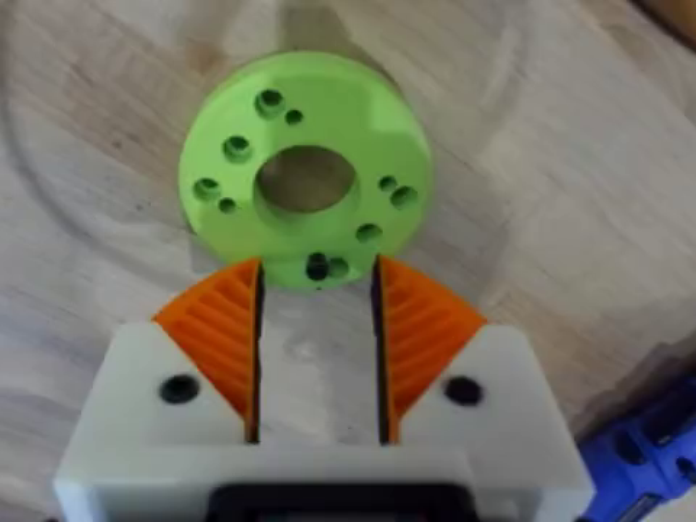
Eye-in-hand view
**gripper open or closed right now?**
It's open, with a clear gap between the two fingers.

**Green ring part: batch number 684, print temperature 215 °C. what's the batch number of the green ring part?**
684

**I want to know how far the lime-green disc seen at 305,177 is from the spot at pixel 689,112. (in centimeters) Digits only.**
14.3

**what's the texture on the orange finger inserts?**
Parallel ridges

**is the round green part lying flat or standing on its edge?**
It's lying flat on the surface.

**How far does the camera sit from the lime-green disc seen at 305,177? (in centimeters) Digits only.**
20.1

**Need the camera-distance difference: the spot at pixel 354,413 minus the spot at pixel 577,93. (in centimeters) Digits only.**
9.7

